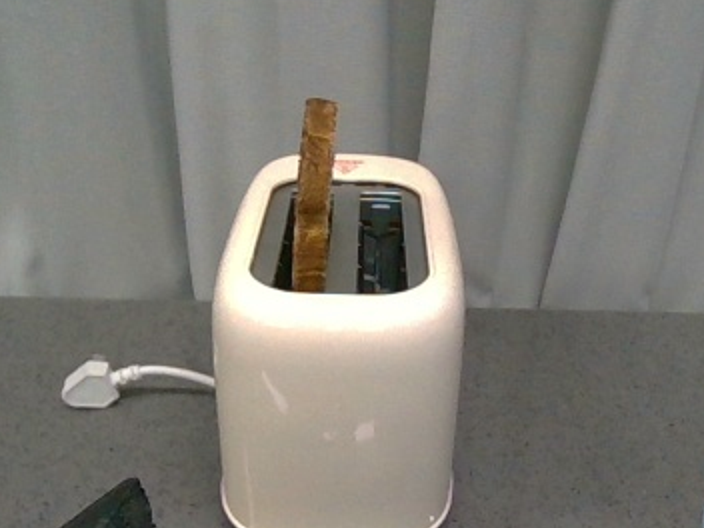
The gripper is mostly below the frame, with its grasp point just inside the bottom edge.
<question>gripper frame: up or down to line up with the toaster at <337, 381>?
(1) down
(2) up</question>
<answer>1</answer>
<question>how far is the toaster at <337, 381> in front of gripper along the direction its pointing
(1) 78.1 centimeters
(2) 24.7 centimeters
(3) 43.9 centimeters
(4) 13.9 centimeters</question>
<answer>2</answer>
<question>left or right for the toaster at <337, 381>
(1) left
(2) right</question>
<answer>1</answer>
